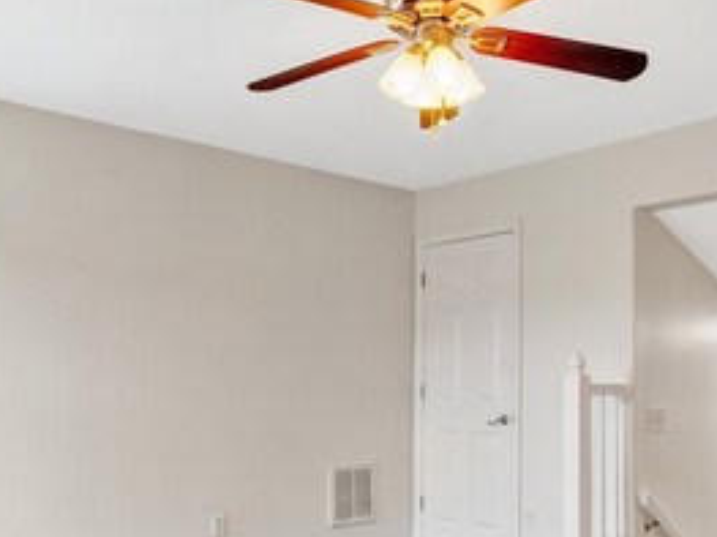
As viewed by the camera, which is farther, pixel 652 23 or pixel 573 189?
pixel 573 189

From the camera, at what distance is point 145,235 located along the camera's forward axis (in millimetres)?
4325

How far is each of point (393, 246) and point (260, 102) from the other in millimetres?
1735

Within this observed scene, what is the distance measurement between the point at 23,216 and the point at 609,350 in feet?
9.69

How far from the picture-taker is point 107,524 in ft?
13.1

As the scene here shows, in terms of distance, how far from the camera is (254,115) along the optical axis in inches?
162

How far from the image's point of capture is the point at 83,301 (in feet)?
13.3

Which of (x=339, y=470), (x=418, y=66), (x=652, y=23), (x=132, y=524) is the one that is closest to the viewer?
(x=418, y=66)

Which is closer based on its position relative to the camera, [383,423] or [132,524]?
[132,524]

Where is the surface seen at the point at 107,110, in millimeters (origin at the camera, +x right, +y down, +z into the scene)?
(-1161, -712, 4064)

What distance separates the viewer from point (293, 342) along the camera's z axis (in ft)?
15.8

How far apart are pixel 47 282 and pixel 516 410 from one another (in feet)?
8.57

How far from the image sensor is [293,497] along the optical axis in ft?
15.3

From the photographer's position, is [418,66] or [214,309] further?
[214,309]

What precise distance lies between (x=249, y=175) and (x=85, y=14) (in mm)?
1766

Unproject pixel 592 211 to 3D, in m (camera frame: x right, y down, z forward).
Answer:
(1.26, -0.29, 4.55)

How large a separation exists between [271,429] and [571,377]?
1732mm

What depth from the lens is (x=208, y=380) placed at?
443cm

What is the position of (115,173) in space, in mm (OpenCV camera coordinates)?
(-1191, -449, 4266)

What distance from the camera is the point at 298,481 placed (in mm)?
4715

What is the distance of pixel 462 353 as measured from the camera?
512 centimetres

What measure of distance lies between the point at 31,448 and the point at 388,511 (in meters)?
2.24

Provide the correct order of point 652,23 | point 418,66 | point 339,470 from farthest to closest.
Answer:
1. point 339,470
2. point 652,23
3. point 418,66
